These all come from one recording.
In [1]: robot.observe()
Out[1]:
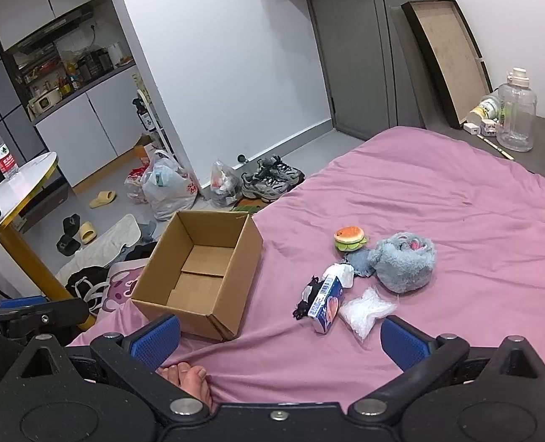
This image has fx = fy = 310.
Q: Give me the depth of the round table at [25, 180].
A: around 68.8 cm
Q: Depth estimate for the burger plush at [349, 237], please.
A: around 50.1 cm
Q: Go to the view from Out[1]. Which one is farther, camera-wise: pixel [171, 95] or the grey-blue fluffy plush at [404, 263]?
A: pixel [171, 95]
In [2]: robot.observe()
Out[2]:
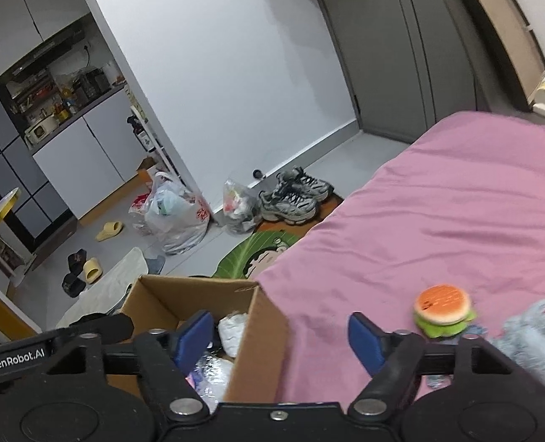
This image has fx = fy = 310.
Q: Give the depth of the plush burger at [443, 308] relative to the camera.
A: around 23.5 cm
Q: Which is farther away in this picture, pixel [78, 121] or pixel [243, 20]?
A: pixel [78, 121]
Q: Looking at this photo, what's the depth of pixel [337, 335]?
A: around 30.2 cm
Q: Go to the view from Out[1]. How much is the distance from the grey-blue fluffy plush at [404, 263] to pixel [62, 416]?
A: around 42.4 cm
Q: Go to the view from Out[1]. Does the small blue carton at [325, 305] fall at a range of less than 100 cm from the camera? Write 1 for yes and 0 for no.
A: 1
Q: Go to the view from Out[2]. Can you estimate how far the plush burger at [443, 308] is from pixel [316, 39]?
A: around 143.4 cm
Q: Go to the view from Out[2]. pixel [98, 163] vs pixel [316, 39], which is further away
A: pixel [98, 163]
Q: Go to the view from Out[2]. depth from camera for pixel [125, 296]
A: around 125.4 cm
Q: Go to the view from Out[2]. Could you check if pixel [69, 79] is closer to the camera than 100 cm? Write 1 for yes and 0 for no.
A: 0
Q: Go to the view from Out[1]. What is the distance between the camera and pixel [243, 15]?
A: around 128.3 cm
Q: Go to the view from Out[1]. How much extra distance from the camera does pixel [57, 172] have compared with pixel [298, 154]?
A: around 69.7 cm
